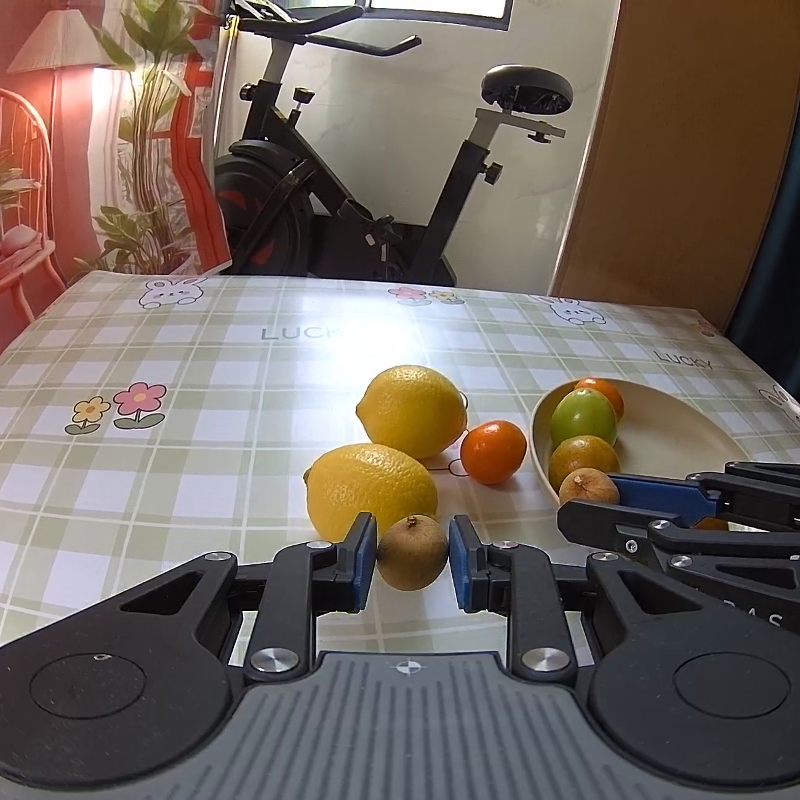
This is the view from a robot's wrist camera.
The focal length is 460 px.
Would you be wrong to say the green apple @ <584, 412> is in neither the centre nor the left of the picture?
no

A robot reported the small brown fruit @ <413, 548> as the more distant object compared with the small orange @ <492, 451>. Was that report accurate?
no

The green apple @ <584, 412> is not as close as the small brown fruit @ <413, 548> to which side edge of the photo, right or left?
left

